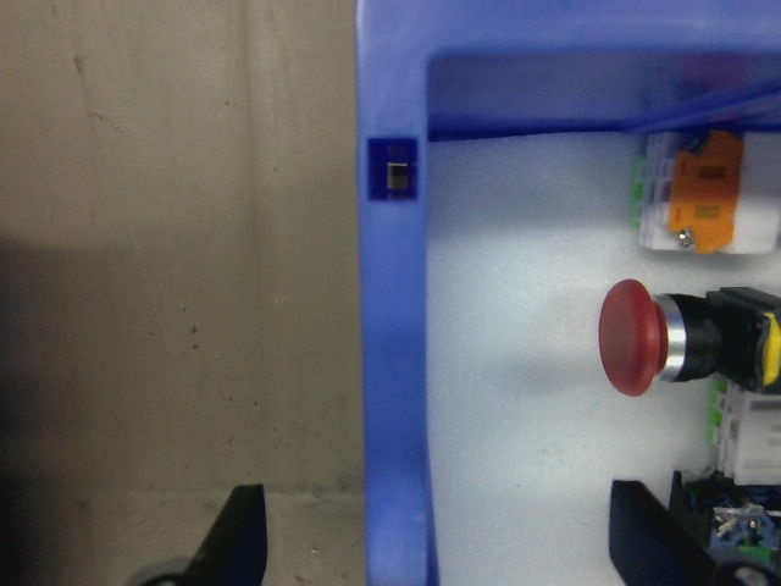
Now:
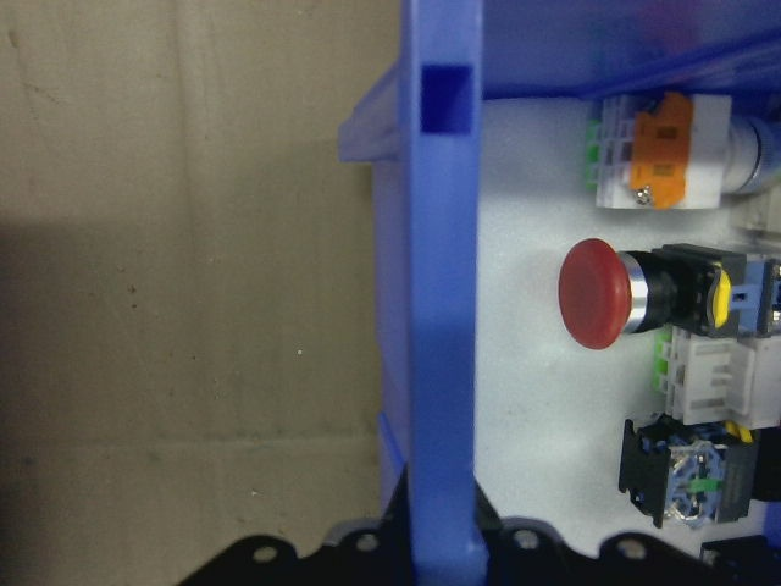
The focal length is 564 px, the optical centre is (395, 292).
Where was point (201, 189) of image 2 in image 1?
[269, 225]
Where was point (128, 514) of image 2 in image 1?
hidden
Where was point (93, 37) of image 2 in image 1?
[160, 62]
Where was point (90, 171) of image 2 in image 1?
[154, 204]
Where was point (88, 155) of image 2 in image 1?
[151, 187]
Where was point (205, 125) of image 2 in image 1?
[274, 155]
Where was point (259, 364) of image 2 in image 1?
[324, 413]
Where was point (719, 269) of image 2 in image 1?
moved
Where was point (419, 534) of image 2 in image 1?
moved
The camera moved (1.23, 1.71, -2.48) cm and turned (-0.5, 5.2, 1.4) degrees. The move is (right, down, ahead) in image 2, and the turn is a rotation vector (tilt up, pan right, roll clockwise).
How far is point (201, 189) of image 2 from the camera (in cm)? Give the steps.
In image 1: (269, 225)
Lens distortion: small
Corrected for the turn = (269, 225) rotated by (0.5, -5.2, -1.4) degrees = (212, 222)
Disparity in y = 222 - 189 = 33 px
Pixels from centre = 222 - 292 = -70 px
Depth = (focal length * move down - pixels from centre * move ahead) / disparity = (564 * 1.71 - (-70) * (-2.48)) / 33 = (964.44 - 173.6) / 33 = 790.84 / 33 = 24.0 cm
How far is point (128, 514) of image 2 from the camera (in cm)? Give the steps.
In image 1: hidden, so can't triangulate
Estimated depth: about 27.4 cm
